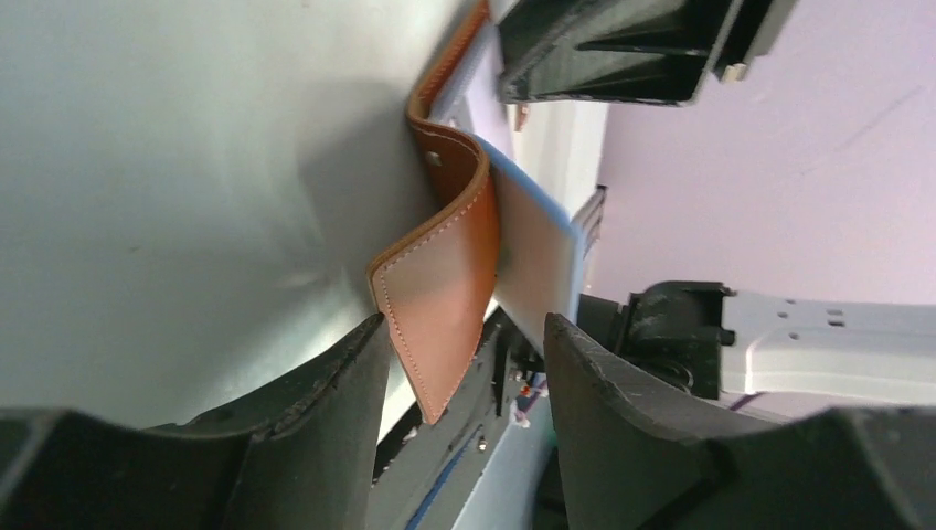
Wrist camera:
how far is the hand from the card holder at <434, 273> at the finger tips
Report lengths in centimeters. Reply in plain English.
Distance from the claw tips to the card holder at <434, 273> is estimated at 1.9 centimeters.
